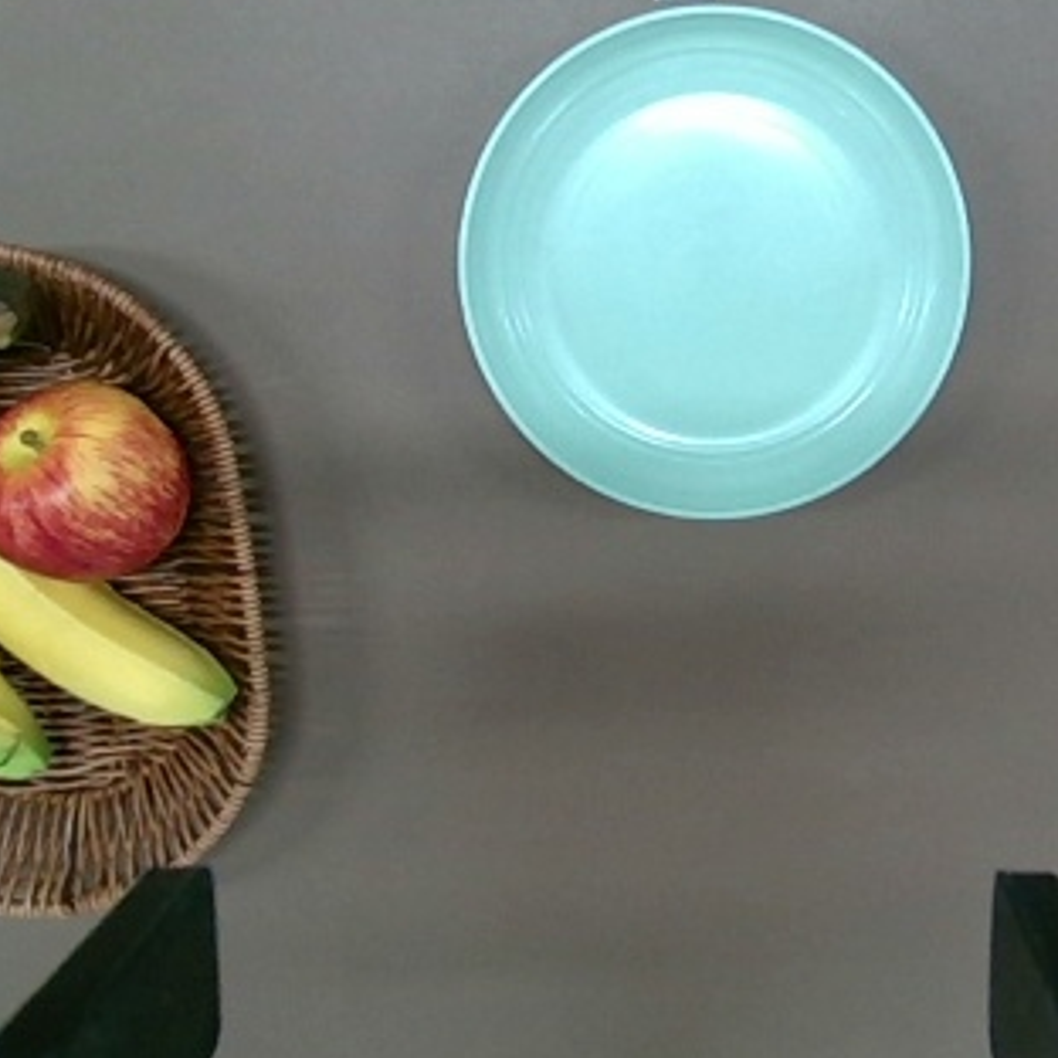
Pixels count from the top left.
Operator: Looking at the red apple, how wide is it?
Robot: 76 mm.
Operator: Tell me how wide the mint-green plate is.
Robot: 196 mm.
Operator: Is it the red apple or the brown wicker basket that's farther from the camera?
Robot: The brown wicker basket.
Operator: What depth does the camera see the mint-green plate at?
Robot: 524 mm.
